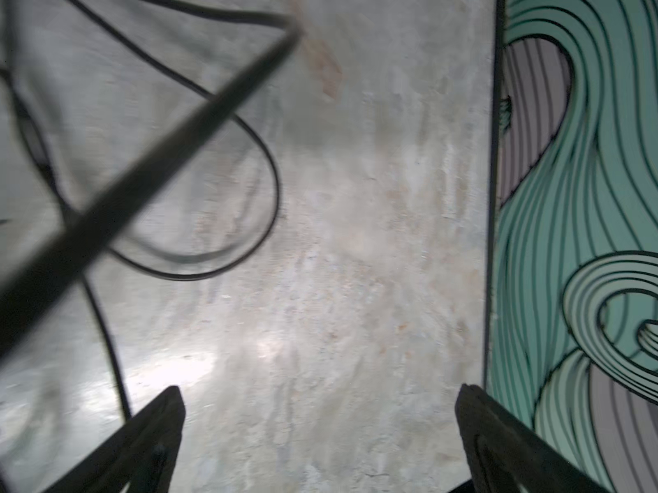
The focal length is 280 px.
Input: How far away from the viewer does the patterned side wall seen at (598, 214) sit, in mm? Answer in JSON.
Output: {"answer_mm": 247}
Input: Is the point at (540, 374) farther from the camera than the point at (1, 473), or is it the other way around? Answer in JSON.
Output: {"answer": "point at (540, 374)"}
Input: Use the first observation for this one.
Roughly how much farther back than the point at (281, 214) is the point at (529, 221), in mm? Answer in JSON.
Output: {"answer_mm": 115}
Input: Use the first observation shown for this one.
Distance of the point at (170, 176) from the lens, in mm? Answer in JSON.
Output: {"answer_mm": 156}
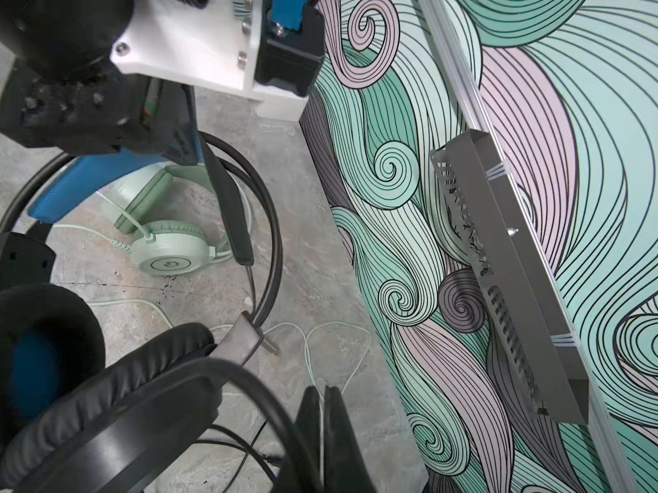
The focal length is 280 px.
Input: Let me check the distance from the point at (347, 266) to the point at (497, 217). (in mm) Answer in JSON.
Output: {"answer_mm": 401}
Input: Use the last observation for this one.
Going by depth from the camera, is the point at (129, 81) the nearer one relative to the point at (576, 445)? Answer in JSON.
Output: {"answer": true}
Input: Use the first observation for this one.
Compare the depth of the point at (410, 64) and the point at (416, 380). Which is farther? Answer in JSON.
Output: {"answer": "point at (416, 380)"}
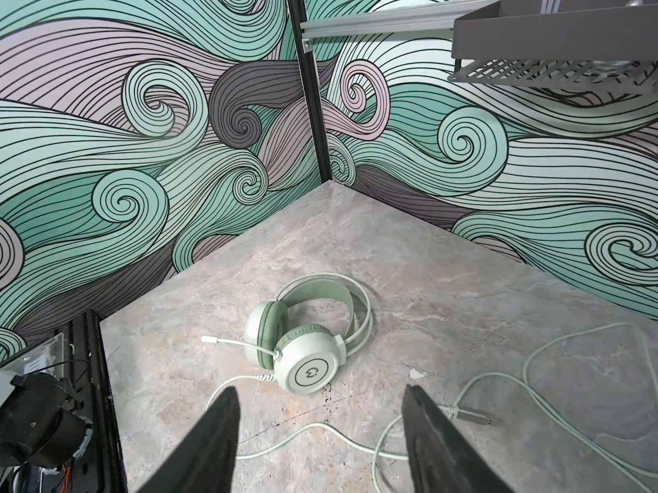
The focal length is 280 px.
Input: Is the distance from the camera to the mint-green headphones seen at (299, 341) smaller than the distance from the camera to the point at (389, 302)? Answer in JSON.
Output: {"answer": true}
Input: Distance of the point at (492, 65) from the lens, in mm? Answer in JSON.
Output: {"answer_mm": 325}
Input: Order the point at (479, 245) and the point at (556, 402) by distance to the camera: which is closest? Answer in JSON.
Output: {"answer": "point at (556, 402)"}
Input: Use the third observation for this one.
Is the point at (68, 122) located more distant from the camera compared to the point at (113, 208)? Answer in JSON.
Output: {"answer": false}
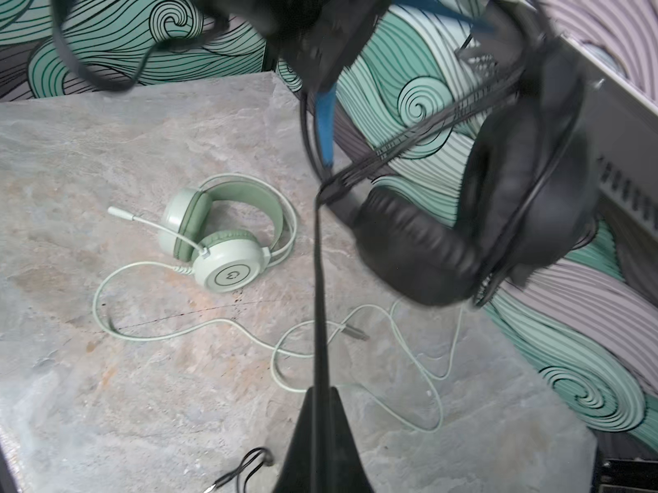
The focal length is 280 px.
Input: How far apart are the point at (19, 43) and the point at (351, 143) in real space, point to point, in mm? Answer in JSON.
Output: {"answer_mm": 653}
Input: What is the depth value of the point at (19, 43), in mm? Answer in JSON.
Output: {"answer_mm": 451}
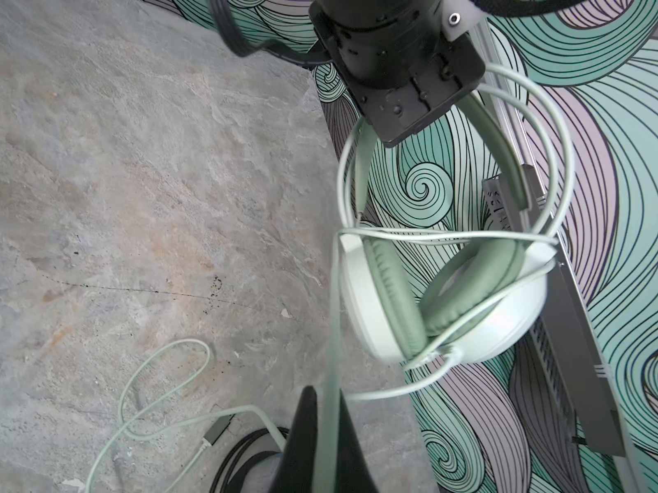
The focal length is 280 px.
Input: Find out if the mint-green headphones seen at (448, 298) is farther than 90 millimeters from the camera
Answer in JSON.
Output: {"answer": true}
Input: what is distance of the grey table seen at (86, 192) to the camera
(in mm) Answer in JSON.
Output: {"answer_mm": 344}
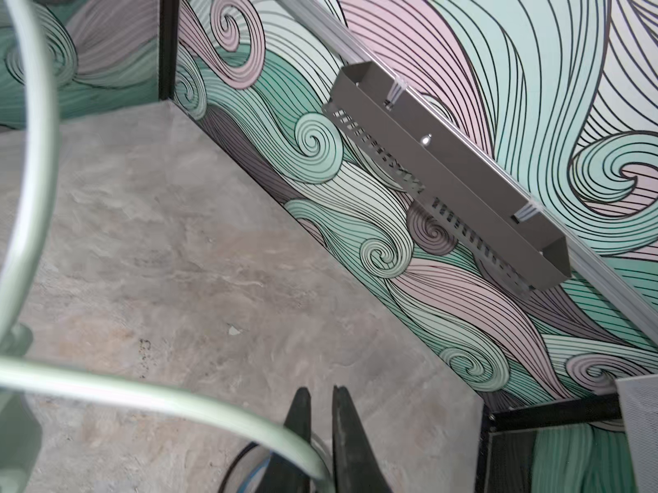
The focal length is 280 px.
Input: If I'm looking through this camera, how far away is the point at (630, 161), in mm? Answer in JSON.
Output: {"answer_mm": 393}
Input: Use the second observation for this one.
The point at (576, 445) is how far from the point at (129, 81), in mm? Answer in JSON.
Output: {"answer_mm": 773}
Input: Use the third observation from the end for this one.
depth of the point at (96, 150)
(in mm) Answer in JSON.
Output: {"answer_mm": 468}
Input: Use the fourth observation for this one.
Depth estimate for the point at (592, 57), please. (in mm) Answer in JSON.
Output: {"answer_mm": 382}
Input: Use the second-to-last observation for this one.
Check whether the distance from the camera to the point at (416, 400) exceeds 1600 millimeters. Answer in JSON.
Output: {"answer": false}
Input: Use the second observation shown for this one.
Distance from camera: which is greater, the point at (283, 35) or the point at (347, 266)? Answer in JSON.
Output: {"answer": "point at (347, 266)"}
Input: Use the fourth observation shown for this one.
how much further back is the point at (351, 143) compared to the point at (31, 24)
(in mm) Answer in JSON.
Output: {"answer_mm": 289}
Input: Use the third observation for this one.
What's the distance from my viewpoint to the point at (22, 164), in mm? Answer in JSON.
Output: {"answer_mm": 489}
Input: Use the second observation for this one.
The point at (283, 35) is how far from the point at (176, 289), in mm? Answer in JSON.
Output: {"answer_mm": 419}
